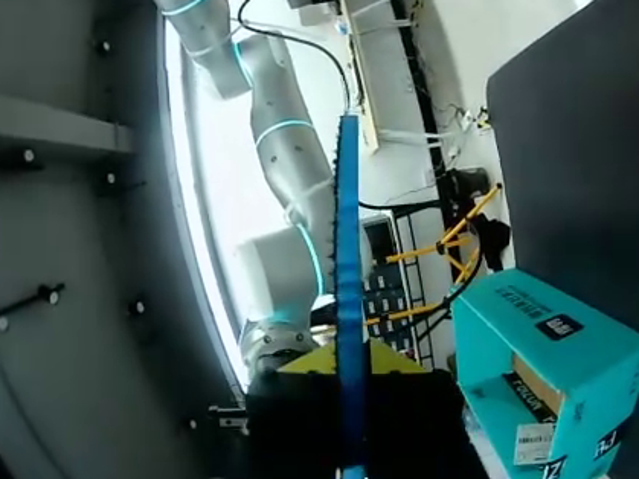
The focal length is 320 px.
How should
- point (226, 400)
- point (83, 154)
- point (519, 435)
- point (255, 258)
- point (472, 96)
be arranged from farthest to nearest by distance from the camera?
point (226, 400) → point (83, 154) → point (472, 96) → point (519, 435) → point (255, 258)

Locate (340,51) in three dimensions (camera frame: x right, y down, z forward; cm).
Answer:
(17.7, -191.0, 286.0)

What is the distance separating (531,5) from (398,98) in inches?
77.60

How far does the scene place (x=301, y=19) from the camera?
2796mm

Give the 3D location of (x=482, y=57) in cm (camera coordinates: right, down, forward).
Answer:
(103.1, -118.1, 163.4)

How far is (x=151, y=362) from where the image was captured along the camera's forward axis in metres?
2.87

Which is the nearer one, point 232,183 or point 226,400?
point 232,183

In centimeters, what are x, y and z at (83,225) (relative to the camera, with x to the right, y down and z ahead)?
(-216.7, -9.5, 234.1)

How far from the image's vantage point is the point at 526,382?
570 millimetres

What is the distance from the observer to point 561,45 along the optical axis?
27.4cm

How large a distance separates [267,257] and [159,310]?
338.1 centimetres

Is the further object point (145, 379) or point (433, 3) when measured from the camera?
point (145, 379)

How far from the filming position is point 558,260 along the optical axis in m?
0.42

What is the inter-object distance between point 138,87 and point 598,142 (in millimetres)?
3673

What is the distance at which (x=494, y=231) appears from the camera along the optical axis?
6.941 ft

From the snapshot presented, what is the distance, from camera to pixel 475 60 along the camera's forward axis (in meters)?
1.75

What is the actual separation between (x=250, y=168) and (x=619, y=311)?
310.1 centimetres

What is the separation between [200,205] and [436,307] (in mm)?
2502

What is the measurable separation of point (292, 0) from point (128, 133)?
205.6 centimetres

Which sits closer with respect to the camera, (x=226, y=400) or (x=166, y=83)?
(x=166, y=83)

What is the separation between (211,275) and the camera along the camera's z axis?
9.773ft

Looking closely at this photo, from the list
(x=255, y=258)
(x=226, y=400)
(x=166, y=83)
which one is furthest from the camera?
(x=226, y=400)

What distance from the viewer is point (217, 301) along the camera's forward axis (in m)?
2.99
